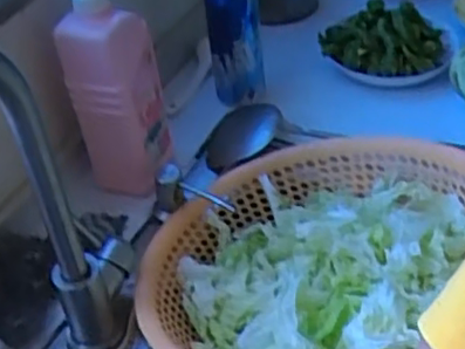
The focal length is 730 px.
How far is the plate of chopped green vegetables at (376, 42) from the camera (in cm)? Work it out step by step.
Edges: (318, 42), (451, 42)
Physical size ≈ 17.6 cm
Apparent size = 451 − 318 = 133 px
Depth = focal length × physical size ÷ apparent size = 730 × 17.6 ÷ 133 = 96.6 cm
